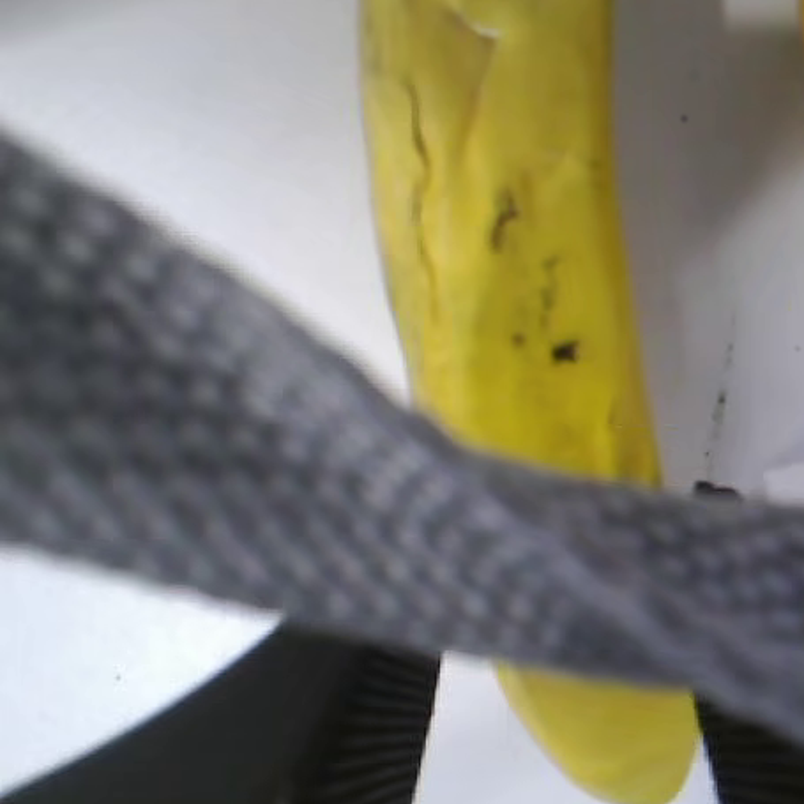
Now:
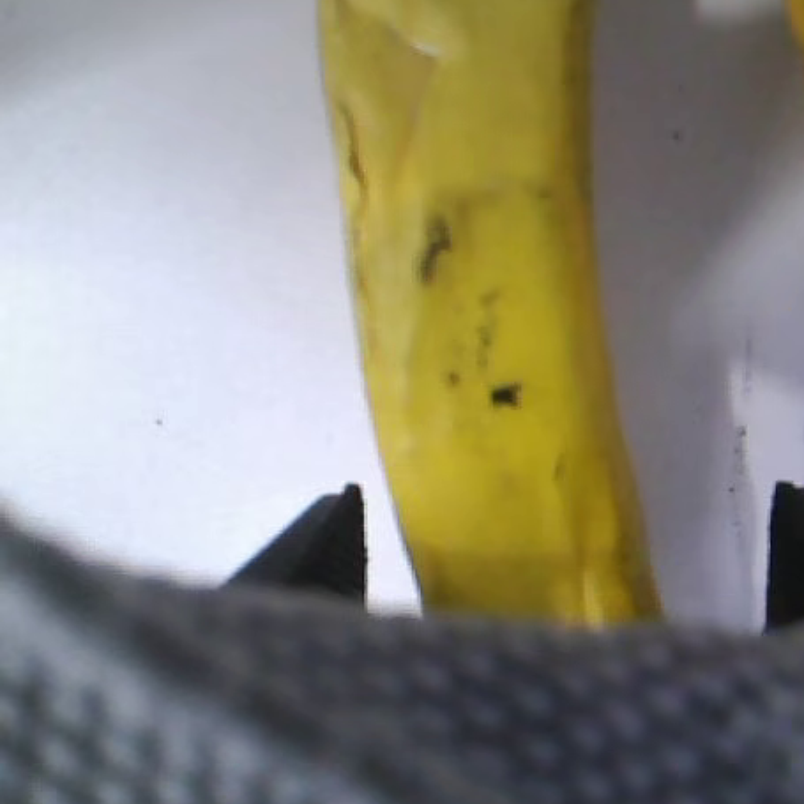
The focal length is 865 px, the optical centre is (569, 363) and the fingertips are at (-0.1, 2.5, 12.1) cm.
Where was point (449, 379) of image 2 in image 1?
[514, 340]
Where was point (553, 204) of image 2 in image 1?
[601, 177]
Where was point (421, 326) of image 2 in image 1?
[489, 291]
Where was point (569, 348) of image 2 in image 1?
[619, 312]
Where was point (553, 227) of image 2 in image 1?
[602, 197]
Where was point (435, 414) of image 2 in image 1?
[501, 374]
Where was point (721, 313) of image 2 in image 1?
[721, 289]
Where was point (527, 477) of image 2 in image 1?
[582, 427]
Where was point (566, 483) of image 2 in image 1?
[617, 429]
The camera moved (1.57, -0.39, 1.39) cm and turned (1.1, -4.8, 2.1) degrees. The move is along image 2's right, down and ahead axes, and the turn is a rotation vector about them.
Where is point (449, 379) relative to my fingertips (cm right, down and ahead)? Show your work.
Same point in image 1: (514, 340)
Lens distortion: small
Without the rotation = (514, 340) rotated by (-1.1, 4.8, -2.1) degrees = (586, 357)
Shift in x = 586 - 449 = 137 px
Pixels from centre = 586 - 569 = 17 px
Depth = (focal length * move right - pixels from centre * move ahead) / shift = (865 * 1.57 - 17 * 1.39) / 137 = (1358.05 - 23.63) / 137 = 1334.42 / 137 = 9.7 cm
Right of the camera = (x - centre x) * depth / focal length = (449 - 569) * 9.7 / 865 = -1.3 cm
Down from the camera = (y - centre y) * depth / focal length = (379 - 363) * 9.7 / 865 = 0.2 cm
From the fingertips = (right, down, depth) - fingertips = (-1.3, 0.2, 9.7) - (-0.1, 2.5, 12.1) = (-1.2, -2.3, -2.4) cm
Would closing now pinch that exact spot? no
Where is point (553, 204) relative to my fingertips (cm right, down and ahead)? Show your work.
Same point in image 1: (601, 177)
Lens distortion: small
Without the rotation = (601, 177) rotated by (-1.1, 4.8, -2.1) degrees = (667, 191)
Shift in x = 667 - 553 = 114 px
Pixels from centre = 667 - 569 = 98 px
Depth = (focal length * move right - pixels from centre * move ahead) / shift = (865 * 1.57 - 98 * 1.39) / 114 = (1358.05 - 136.22) / 114 = 1221.83 / 114 = 10.7 cm
Right of the camera = (x - centre x) * depth / focal length = (553 - 569) * 10.7 / 865 = -0.2 cm
Down from the camera = (y - centre y) * depth / focal length = (204 - 363) * 10.7 / 865 = -2.0 cm
From the fingertips = (right, down, depth) - fingertips = (-0.2, -2.0, 10.7) - (-0.1, 2.5, 12.1) = (-0.1, -4.5, -1.4) cm
Would closing now pinch that exact spot? no
